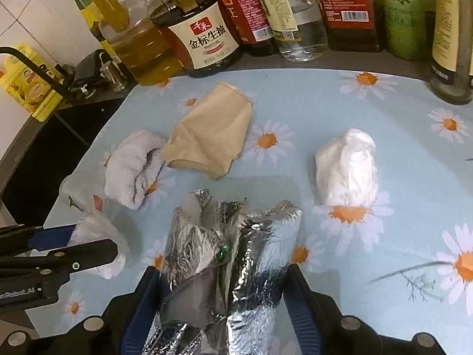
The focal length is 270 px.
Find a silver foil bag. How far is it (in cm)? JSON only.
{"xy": [226, 258], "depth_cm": 8.9}
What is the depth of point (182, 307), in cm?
9.1
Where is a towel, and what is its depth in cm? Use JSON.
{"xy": [135, 164], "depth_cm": 26.5}
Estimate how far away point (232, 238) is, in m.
0.090
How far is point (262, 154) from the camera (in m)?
0.245
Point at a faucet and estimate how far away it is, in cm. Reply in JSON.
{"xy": [57, 86], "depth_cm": 58.7}
